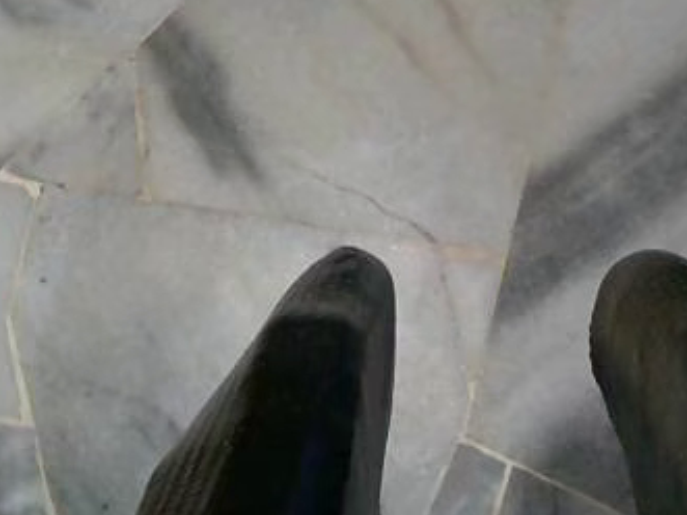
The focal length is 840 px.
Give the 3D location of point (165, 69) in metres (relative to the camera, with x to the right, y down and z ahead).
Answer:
(-0.153, -0.162, 0.747)

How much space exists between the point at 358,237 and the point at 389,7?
0.678ft

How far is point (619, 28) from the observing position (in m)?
0.70

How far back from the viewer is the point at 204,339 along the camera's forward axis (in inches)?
27.44

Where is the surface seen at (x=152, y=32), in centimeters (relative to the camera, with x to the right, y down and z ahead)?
(-16.5, -19.7, 75.5)

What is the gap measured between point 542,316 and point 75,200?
0.40 meters

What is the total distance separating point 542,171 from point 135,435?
390mm

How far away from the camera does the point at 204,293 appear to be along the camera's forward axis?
2.310 feet

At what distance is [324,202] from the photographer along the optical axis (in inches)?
27.87

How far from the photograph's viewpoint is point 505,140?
700 millimetres

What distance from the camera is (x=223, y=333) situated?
69.6cm

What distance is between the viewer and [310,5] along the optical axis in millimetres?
742

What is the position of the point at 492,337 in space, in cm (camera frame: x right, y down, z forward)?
(12.1, 6.4, 67.2)

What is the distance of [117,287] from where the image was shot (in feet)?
2.34

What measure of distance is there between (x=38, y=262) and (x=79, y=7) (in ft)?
0.75

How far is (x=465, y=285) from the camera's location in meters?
0.68

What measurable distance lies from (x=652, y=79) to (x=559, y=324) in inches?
8.88

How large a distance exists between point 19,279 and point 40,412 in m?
0.11

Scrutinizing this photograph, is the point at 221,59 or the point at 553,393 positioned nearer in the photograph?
the point at 553,393
